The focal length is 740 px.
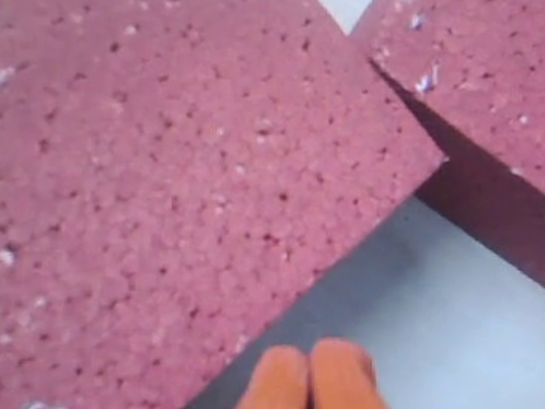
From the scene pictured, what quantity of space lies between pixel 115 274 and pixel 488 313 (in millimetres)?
110

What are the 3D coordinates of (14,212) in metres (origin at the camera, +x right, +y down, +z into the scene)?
(-0.045, 0.001, 0.134)

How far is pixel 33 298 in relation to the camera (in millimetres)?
133

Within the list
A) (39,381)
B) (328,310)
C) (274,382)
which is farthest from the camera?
(328,310)

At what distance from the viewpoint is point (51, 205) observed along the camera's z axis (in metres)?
0.14

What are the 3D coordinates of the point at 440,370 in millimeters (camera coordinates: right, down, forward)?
(45, 44, 195)

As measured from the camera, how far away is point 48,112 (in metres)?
0.14

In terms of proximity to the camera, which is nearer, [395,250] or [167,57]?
[167,57]

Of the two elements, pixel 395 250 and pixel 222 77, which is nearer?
pixel 222 77

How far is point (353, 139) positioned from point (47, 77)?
0.06 meters

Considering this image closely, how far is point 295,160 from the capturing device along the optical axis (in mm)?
148

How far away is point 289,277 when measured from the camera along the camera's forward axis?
14.4 cm

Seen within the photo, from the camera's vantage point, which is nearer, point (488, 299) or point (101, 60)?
point (101, 60)

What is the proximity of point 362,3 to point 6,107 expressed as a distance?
0.10 m

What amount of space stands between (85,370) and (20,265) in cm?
2.2

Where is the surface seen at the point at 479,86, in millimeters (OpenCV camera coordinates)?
(45, -26, 159)

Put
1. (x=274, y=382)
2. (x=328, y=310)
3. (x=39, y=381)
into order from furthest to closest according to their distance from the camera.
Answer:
(x=328, y=310)
(x=39, y=381)
(x=274, y=382)

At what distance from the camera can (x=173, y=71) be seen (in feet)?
0.47

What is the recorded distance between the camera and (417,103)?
0.16 meters

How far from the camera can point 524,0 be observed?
0.16 metres

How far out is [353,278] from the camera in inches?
7.60

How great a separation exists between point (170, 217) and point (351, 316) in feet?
0.23
